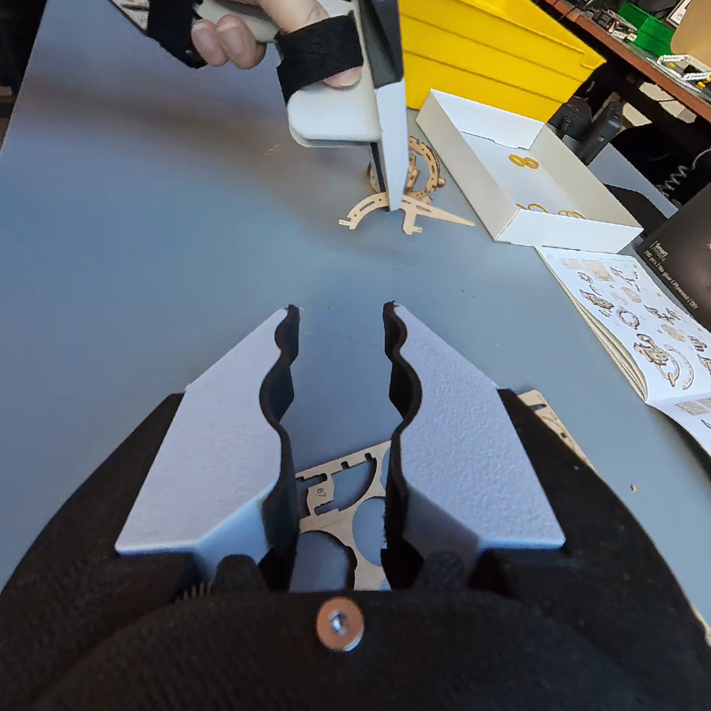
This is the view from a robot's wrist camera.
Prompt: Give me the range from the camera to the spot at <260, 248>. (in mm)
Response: Close to 234mm.

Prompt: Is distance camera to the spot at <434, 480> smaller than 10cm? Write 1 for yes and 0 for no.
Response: 1

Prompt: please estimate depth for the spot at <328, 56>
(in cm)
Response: Somewhere near 18cm.

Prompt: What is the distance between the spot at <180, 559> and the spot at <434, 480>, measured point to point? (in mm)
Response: ~43mm

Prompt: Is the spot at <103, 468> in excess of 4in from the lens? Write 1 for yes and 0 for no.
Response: 0

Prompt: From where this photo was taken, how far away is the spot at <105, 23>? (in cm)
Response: Close to 31cm.

